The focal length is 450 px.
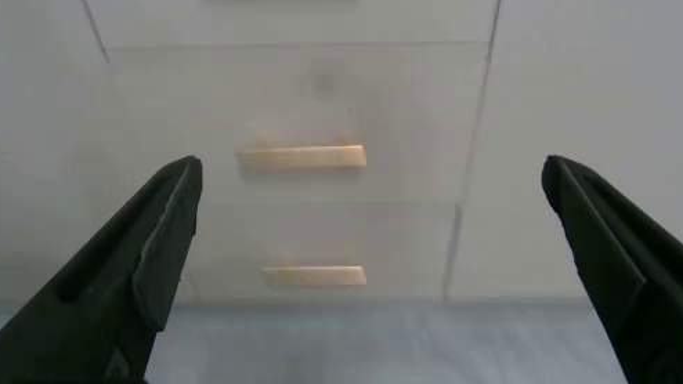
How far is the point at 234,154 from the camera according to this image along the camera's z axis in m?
0.503

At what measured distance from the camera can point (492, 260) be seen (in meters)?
0.626

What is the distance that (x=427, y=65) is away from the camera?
43.1cm

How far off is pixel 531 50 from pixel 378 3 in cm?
15.4

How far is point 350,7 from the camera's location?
1.297ft

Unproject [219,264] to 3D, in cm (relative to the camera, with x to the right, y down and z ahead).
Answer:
(-17.2, 10.2, 63.3)

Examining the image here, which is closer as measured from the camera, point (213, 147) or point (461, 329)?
point (213, 147)

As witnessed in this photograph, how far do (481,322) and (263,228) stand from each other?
1.407 feet

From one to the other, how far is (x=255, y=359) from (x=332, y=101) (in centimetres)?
47.5

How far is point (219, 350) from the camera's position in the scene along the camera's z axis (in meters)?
0.745

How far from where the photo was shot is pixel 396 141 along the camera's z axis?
49.0 centimetres

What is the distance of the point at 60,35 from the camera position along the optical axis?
41.4cm

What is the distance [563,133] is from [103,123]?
0.496m

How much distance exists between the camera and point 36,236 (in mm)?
601

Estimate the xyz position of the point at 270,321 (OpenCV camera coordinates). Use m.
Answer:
(-0.123, 0.222, 0.779)

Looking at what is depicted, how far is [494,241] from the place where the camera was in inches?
23.59

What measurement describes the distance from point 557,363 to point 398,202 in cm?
42.2

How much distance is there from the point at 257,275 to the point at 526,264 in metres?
0.379

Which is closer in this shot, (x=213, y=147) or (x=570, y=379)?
(x=213, y=147)

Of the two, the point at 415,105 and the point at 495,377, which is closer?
the point at 415,105

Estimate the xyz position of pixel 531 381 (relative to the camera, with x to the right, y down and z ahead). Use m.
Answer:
(0.296, 0.297, 0.707)
